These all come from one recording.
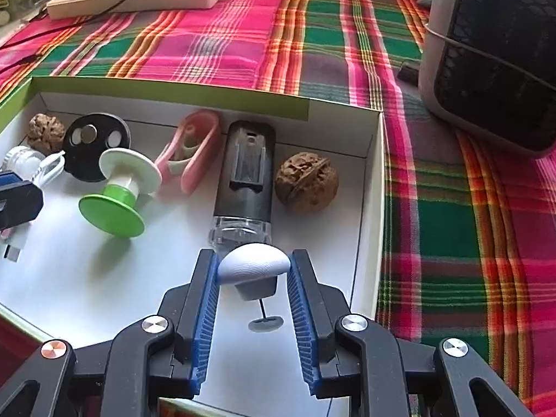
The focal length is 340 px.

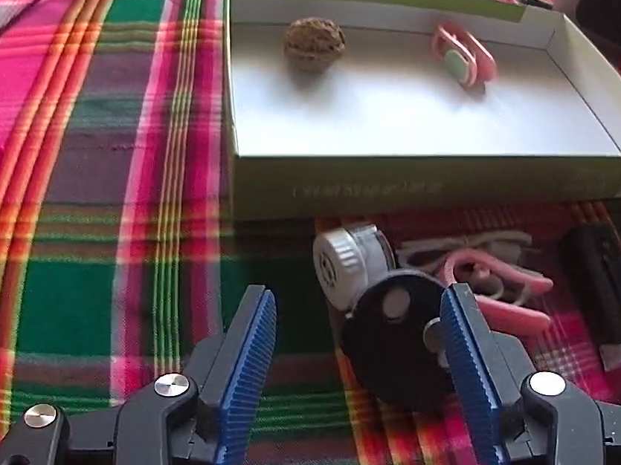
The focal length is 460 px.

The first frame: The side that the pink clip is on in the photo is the left.
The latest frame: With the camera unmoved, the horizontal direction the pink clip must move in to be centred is left.
